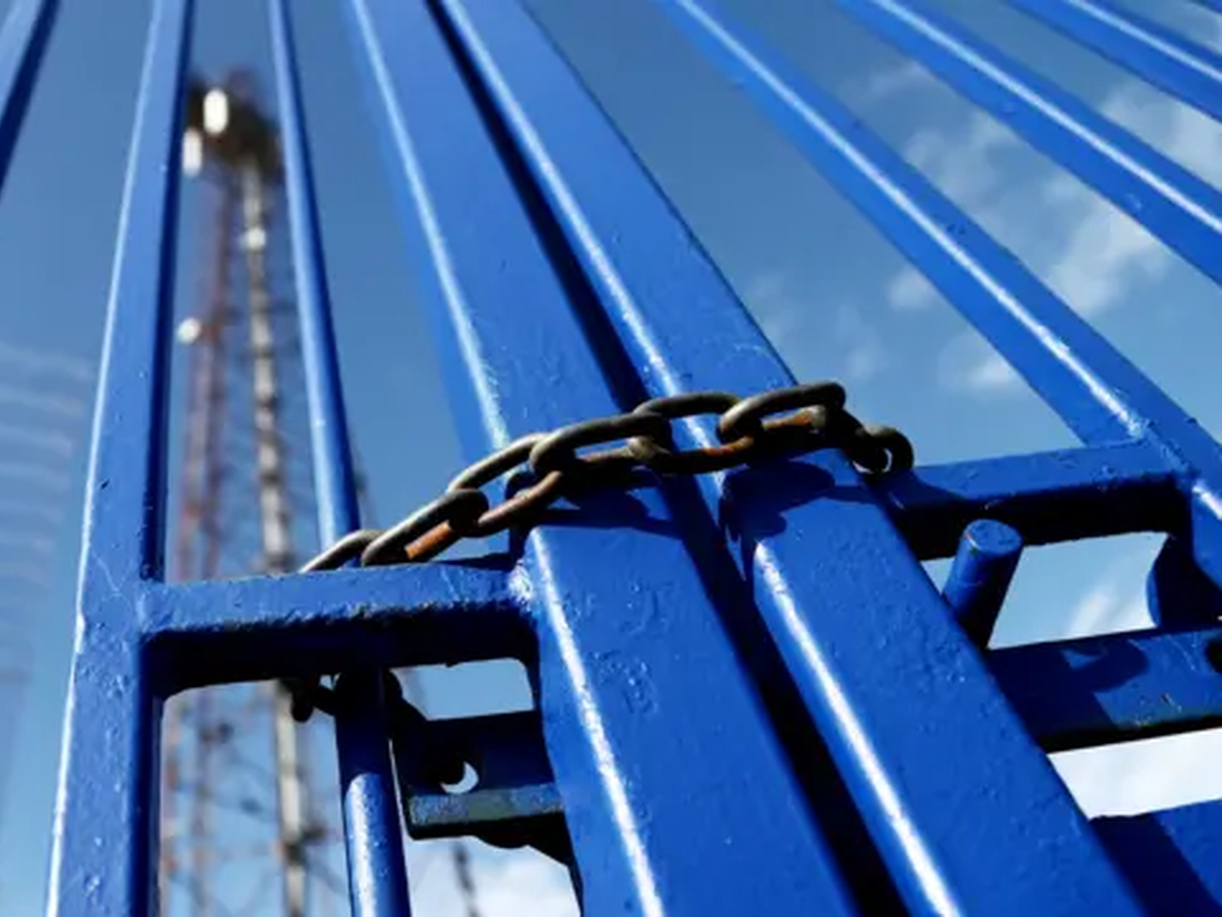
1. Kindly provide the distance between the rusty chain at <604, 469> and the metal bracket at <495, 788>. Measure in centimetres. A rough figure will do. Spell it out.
Twelve centimetres
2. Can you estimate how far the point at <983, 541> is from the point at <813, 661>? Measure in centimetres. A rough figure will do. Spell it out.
Nine centimetres
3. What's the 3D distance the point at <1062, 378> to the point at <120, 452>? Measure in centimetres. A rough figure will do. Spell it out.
Forty-three centimetres
